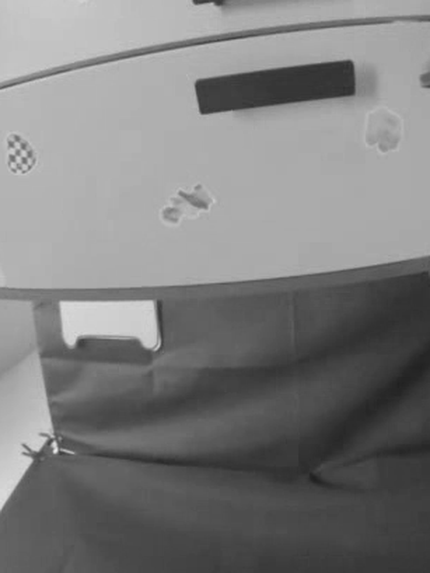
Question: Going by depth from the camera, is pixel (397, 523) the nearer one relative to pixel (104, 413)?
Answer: Yep

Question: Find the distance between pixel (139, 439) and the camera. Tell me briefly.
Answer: Roughly 94.9 centimeters from the viewpoint.

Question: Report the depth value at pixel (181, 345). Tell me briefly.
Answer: Depth: 87.3 centimeters.

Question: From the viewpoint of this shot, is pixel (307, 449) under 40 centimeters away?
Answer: Nope

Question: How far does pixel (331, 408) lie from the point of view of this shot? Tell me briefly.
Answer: Maybe 84.6 centimeters.

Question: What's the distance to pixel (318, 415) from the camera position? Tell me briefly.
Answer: About 85.4 centimeters.

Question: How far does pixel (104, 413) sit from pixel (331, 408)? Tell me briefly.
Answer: Around 54.3 centimeters.

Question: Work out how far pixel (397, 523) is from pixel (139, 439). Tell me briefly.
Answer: ~63.1 centimeters

